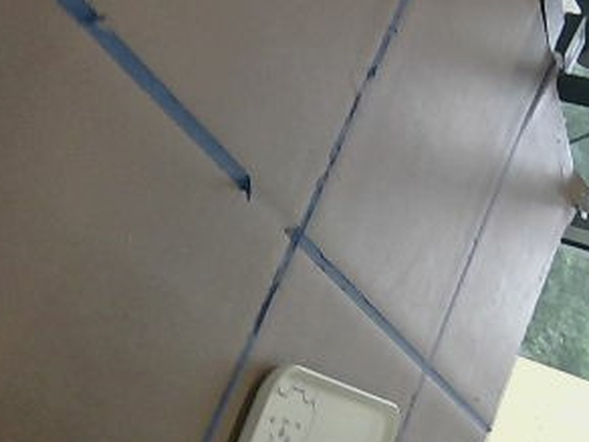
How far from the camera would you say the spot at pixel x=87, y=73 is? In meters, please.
0.450 m
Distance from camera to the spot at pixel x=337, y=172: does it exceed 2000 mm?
no
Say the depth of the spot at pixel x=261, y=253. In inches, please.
25.6 in
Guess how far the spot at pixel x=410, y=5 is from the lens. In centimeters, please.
73.5 cm
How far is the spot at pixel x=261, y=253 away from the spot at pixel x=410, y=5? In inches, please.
9.4 in
